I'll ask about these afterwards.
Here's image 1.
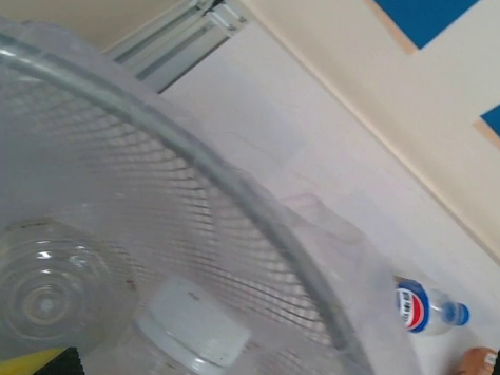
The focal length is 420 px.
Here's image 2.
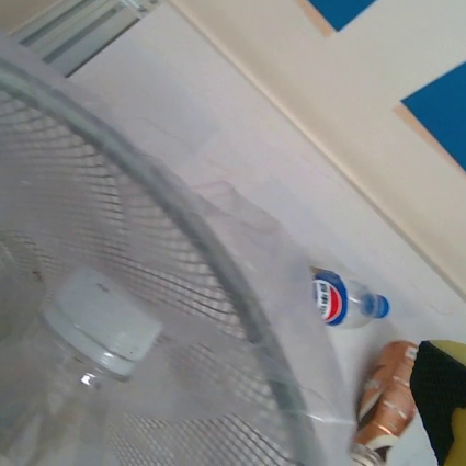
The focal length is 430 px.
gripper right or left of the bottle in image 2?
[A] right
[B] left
[B] left
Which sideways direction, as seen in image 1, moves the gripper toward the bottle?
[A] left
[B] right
[B] right
